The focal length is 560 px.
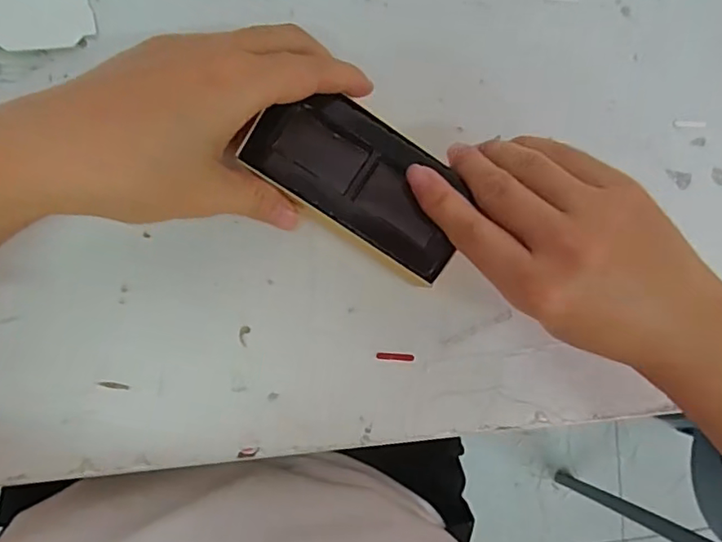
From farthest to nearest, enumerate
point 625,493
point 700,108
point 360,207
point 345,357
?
point 625,493, point 700,108, point 345,357, point 360,207

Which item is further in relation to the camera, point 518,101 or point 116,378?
point 518,101

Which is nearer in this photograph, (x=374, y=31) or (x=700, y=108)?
(x=374, y=31)

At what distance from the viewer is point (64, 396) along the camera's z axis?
25.5 centimetres

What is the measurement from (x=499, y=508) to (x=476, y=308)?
935 millimetres

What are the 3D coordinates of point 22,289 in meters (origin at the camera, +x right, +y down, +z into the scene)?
(-0.152, 0.008, 0.253)

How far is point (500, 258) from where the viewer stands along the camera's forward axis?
21.2 cm

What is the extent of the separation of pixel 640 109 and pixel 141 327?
0.903 ft

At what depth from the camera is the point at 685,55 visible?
0.30 m

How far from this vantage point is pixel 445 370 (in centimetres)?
28.2

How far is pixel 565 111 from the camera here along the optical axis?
29.0cm

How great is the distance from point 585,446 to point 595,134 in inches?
39.80

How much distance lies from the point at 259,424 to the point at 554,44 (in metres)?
0.24

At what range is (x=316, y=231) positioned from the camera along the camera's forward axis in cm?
26.8

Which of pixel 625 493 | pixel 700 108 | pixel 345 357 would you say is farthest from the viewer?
pixel 625 493

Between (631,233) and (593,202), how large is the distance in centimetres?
1.9

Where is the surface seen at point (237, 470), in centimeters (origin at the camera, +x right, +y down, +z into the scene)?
(-6.8, 11.0, 31.0)

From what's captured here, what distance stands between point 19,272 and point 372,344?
16.5 cm

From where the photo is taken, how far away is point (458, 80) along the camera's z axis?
28.4 cm

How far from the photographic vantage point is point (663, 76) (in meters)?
0.30

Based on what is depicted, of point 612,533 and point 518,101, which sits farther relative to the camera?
point 612,533

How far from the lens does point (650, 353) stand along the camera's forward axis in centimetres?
21.8

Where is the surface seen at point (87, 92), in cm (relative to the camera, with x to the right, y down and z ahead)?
(-9.3, -6.1, 19.1)
